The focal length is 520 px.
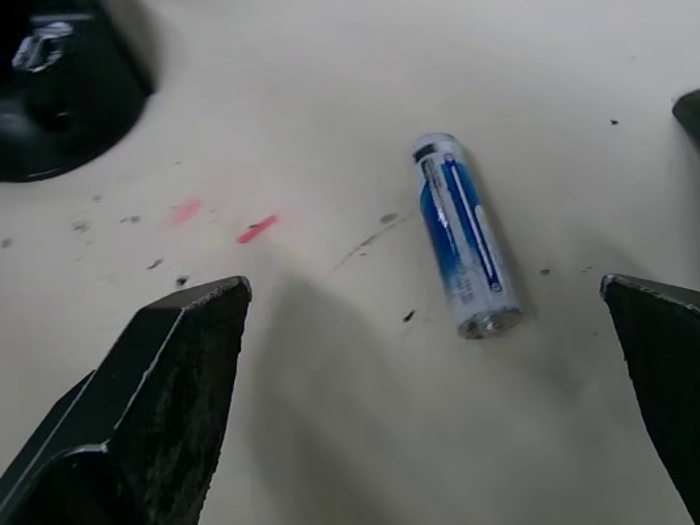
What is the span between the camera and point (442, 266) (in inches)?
4.29

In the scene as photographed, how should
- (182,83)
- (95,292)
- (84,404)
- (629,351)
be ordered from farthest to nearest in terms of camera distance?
1. (182,83)
2. (95,292)
3. (629,351)
4. (84,404)

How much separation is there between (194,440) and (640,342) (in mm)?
73

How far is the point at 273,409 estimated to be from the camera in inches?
4.13

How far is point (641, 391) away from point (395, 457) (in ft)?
0.15

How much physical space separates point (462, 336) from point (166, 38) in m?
0.13

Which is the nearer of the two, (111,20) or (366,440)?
(366,440)

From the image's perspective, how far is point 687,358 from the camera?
0.231ft

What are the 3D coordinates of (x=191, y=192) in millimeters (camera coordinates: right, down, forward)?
(-41, -18, 137)

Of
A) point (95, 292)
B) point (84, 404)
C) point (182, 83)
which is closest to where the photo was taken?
point (84, 404)

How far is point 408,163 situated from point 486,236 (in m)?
0.04

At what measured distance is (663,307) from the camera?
7.7cm

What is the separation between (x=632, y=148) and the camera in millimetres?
132

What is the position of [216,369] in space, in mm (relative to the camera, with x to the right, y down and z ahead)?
(-22, 18, 86)

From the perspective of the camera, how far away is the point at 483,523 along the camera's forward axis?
0.09 m

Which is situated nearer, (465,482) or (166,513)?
(166,513)

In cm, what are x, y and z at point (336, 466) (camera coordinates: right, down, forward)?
(-0.3, 3.9, 9.9)

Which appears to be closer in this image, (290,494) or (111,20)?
(290,494)

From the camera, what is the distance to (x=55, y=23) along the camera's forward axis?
0.13m

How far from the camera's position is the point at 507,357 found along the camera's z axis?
0.353ft

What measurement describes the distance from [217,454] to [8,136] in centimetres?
10.1

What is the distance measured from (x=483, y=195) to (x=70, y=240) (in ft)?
0.34

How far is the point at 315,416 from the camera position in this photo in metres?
0.10
